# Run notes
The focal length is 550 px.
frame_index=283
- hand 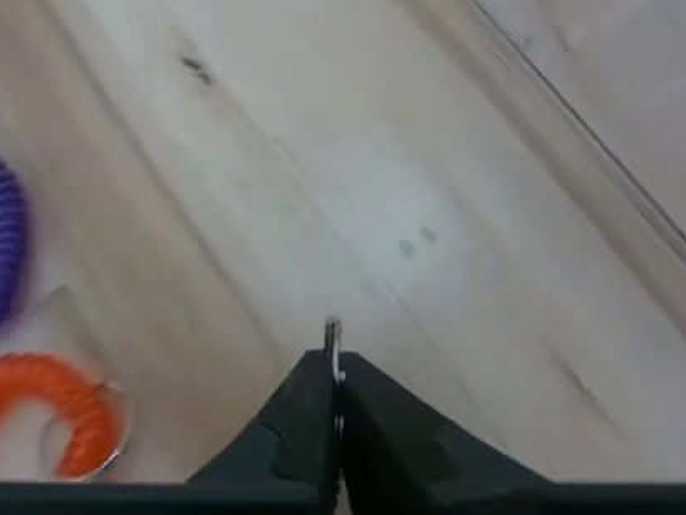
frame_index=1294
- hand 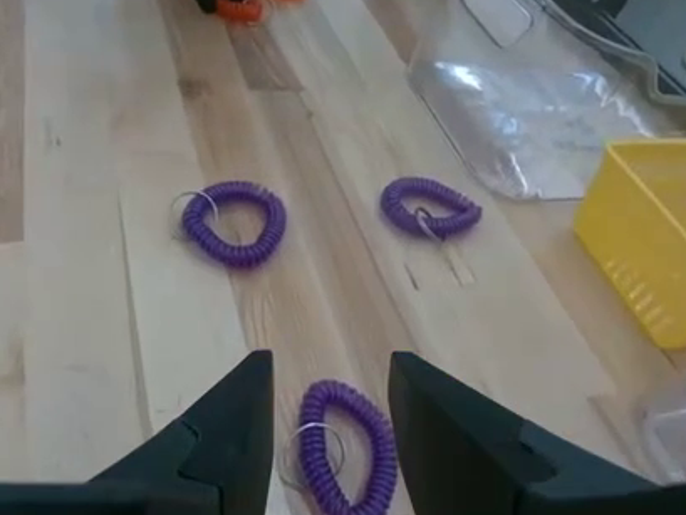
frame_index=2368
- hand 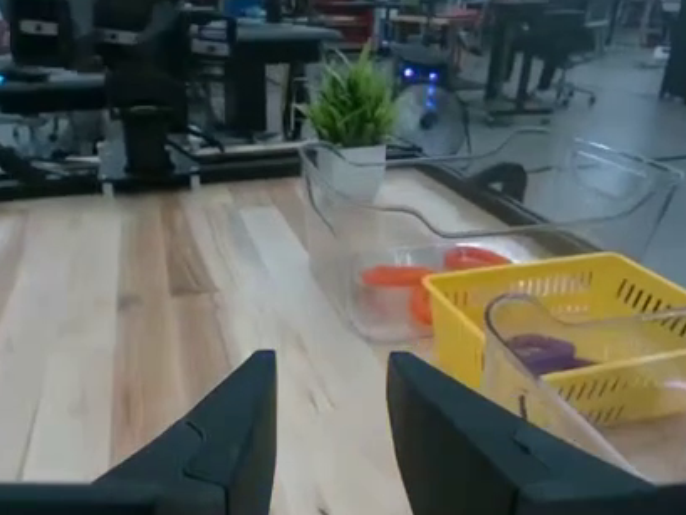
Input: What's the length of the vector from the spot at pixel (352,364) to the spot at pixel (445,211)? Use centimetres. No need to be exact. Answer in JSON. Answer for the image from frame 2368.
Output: {"result_cm": 31}
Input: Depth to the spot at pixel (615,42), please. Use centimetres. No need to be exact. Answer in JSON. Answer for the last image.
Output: {"result_cm": 468}
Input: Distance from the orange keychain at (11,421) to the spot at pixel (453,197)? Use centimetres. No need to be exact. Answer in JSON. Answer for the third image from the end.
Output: {"result_cm": 12}
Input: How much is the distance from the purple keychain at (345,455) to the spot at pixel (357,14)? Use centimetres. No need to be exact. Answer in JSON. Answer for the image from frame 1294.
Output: {"result_cm": 36}
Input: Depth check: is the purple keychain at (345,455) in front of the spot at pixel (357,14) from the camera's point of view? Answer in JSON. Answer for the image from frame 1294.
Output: {"result": true}
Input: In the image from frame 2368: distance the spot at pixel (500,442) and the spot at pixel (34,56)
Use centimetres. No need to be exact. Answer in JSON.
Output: {"result_cm": 48}
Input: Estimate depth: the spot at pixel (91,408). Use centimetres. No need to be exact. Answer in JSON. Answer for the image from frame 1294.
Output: {"result_cm": 19}
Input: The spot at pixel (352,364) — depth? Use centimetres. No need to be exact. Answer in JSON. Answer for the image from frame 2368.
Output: {"result_cm": 36}
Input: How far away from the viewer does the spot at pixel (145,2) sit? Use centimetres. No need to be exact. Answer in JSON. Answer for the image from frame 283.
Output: {"result_cm": 14}
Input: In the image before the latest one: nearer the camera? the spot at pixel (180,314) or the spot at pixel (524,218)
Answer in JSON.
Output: {"result": "spot at pixel (180,314)"}
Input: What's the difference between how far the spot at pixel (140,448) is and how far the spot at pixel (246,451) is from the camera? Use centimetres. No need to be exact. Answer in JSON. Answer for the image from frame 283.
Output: {"result_cm": 6}
